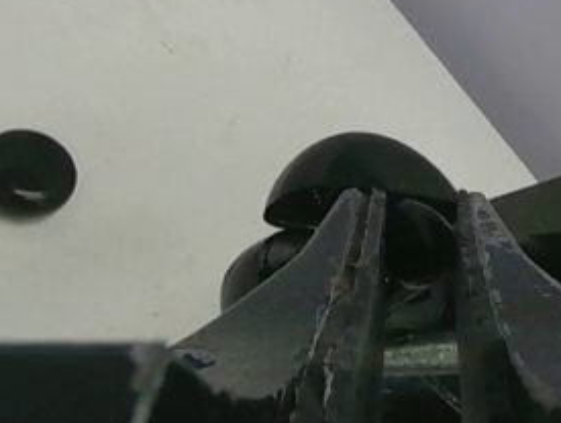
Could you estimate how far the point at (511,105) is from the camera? From the look of it, the point at (511,105) is 76.4 cm from the camera.
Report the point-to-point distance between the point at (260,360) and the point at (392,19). The estimated distance from the point at (392,19) to the point at (260,360) is 70.3 cm.
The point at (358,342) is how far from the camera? In this image, the depth of the point at (358,342) is roughly 8.7 cm.
